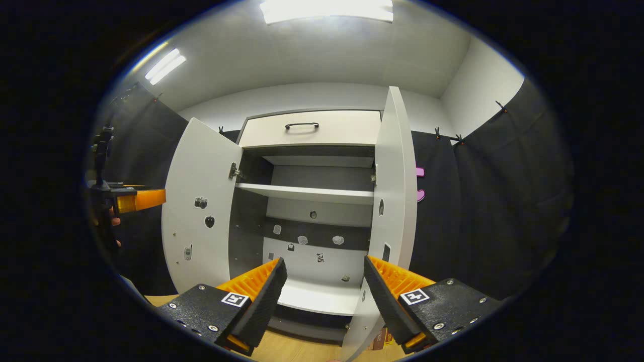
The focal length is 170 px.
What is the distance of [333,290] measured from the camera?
55.2 centimetres

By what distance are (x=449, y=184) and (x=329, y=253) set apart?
0.828 metres

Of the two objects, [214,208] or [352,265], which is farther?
[352,265]

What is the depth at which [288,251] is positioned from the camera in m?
0.671

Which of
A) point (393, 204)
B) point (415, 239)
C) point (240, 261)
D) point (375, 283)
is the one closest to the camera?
point (375, 283)

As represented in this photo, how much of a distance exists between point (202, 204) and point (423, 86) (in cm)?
277.8

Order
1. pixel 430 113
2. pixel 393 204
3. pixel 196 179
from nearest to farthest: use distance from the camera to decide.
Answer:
pixel 393 204, pixel 196 179, pixel 430 113

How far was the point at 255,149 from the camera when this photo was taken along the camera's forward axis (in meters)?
0.519

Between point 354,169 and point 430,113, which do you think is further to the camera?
point 430,113

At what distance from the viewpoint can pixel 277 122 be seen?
0.517 metres

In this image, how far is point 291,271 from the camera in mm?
649

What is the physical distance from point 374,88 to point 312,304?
249.4cm

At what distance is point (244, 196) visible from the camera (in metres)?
0.558

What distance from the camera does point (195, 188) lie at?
0.341 meters

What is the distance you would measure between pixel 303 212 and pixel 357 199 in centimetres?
29.5

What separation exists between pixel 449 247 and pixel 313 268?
77.3 cm

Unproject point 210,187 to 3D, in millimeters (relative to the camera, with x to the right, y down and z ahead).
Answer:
(-334, 10, 393)

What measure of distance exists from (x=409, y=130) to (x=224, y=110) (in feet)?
9.323

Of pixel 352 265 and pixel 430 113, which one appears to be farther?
pixel 430 113

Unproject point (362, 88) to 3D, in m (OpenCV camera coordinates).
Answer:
(0.535, -1.482, 1.774)

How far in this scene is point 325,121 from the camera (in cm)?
48.0

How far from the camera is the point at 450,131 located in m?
1.391

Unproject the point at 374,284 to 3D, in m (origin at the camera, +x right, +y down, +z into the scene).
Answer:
(0.043, 0.096, 0.106)
